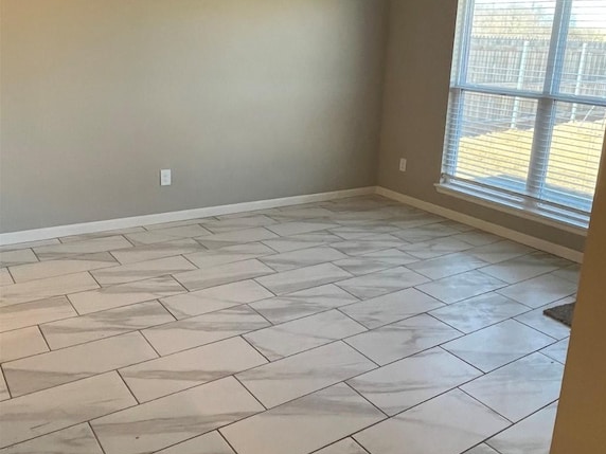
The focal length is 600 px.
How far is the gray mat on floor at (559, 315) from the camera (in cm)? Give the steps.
Opposite edges: (543, 314), (573, 314)
True span ≈ 16.7 cm
Span in pixels = 573 - 543 = 30 px
Depth = focal length · true span / span in pixels = 600 · 16.7 / 30 = 334.0 cm
